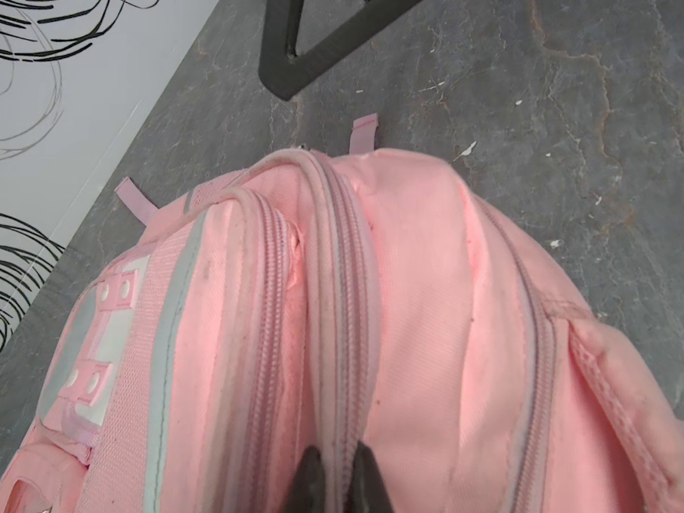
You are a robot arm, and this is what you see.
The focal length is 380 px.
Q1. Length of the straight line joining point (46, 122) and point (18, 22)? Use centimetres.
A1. They're about 11.9 cm apart.

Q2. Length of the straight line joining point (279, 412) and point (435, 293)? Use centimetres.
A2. They're about 5.6 cm apart.

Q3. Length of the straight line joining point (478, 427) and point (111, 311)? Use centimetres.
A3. They're about 25.0 cm apart.

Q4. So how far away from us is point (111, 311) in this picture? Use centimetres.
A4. Looks like 26.0 cm.

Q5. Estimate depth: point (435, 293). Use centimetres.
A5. It's about 11.8 cm away.

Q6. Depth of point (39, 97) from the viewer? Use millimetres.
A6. About 514 mm from the camera.

